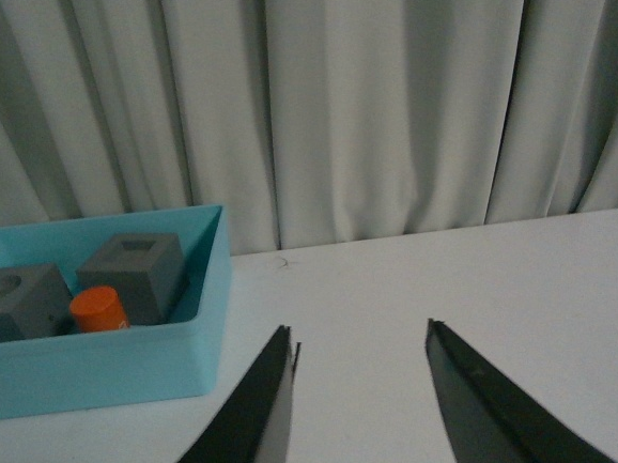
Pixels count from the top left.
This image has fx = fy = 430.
Q: How far is the spot at (539, 340) located from the spot at (324, 96)? I need it in cm. No need to be exact.
A: Approximately 38 centimeters
Q: camera to the spot at (324, 96) distance pls
I need it in cm. No need to be exact.
A: Approximately 53 centimeters
Q: What's the distance from my viewpoint to the spot at (448, 98)? I need it in cm. No need to be exact.
A: Approximately 55 centimeters
Q: Which one is more in the foreground, the spot at (168, 265) or the spot at (96, 462)?
A: The spot at (96, 462)
Q: What's the distance from my viewpoint to the spot at (596, 307)? I need it in cm. No need to be exact.
A: Approximately 51 centimeters
Q: Q: distance between the spot at (168, 265) and the spot at (448, 98)? I need it in cm. No need to be exact.
A: Approximately 42 centimeters
